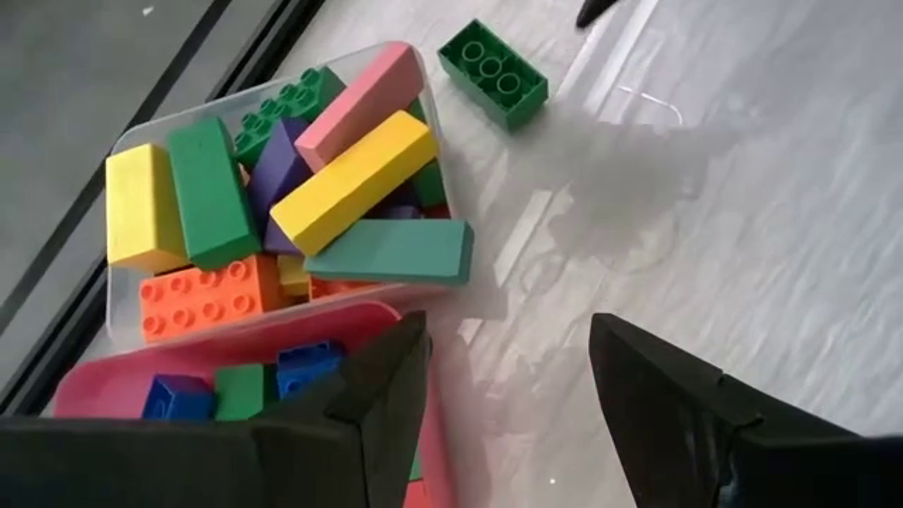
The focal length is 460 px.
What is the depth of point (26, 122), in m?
1.577
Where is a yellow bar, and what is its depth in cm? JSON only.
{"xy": [146, 244], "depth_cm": 22.5}
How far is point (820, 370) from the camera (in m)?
0.217
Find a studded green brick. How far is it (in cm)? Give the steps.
Location: (490, 72)
Opposite edges: (454, 36), (534, 114)
Size in the image = sqrt((534 - 454)^2 + (114 - 36)^2) = 112 px
True size ≈ 6.9 cm
Depth = focal length * true size / size in the image = 460 * 6.9 / 112 = 28.3 cm
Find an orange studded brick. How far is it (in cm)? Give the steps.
Location: (195, 301)
Opposite edges: (142, 313), (278, 279)
Size in the image = sqrt((278 - 142)^2 + (313 - 279)^2) = 140 px
True size ≈ 6.6 cm
Depth = focal length * true size / size in the image = 460 * 6.6 / 140 = 21.7 cm
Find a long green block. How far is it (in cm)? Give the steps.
Location: (215, 213)
Opposite edges: (178, 203), (241, 185)
Size in the image = sqrt((241 - 178)^2 + (203 - 185)^2) = 66 px
True size ≈ 3.2 cm
Depth = focal length * true size / size in the image = 460 * 3.2 / 66 = 22.3 cm
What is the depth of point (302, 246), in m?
0.190
